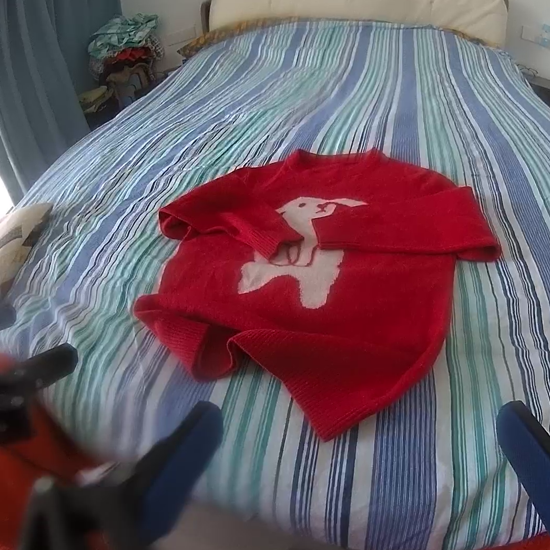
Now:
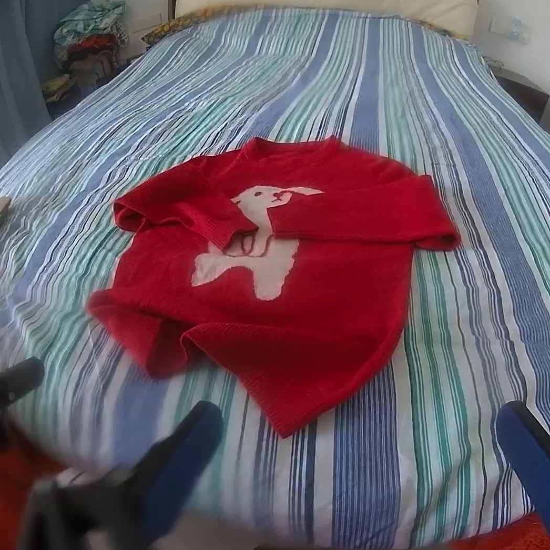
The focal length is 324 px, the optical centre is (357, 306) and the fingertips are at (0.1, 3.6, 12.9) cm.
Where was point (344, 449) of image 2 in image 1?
[383, 454]
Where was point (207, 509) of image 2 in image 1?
[244, 508]
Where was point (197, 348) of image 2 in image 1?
[244, 353]
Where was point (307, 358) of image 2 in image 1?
[351, 365]
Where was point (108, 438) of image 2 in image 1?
[149, 436]
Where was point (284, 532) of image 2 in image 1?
[320, 533]
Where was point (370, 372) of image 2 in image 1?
[412, 380]
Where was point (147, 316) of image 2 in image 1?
[193, 321]
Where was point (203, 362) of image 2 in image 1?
[248, 366]
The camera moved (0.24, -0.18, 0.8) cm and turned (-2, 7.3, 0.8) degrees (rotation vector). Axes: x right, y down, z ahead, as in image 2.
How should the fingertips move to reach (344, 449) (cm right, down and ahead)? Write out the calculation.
Match in image 1: (383, 454)
Lens distortion: too large to triangulate
Depth ≈ 23.6 cm
Right of the camera ≈ -1.0 cm
Down from the camera ≈ 11.2 cm
From the fingertips = (right, down, depth) − fingertips = (-1.0, 11.2, 23.6) − (0.1, 3.6, 12.9) = (-1.1, 7.6, 10.7) cm
Between the fingers? no
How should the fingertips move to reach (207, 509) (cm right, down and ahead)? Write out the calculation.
Match in image 1: (244, 508)
Lens distortion: too large to triangulate
Depth ≈ 19.6 cm
Right of the camera ≈ -11.7 cm
Down from the camera ≈ 15.9 cm
From the fingertips = (right, down, depth) − fingertips = (-11.7, 15.9, 19.6) − (0.1, 3.6, 12.9) = (-11.8, 12.3, 6.7) cm
Between the fingers? no
